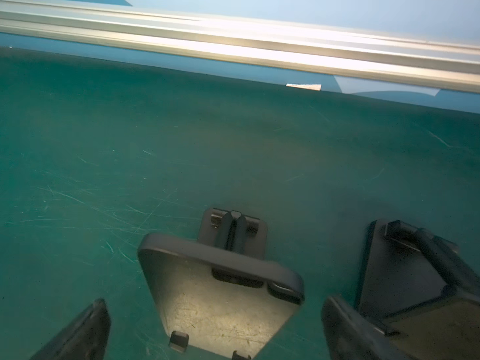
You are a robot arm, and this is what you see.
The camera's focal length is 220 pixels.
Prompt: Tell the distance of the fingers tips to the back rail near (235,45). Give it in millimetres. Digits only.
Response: 263

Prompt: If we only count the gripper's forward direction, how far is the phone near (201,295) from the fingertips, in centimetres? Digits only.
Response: 1.3

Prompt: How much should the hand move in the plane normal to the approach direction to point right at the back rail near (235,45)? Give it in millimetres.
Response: right 29; up 114

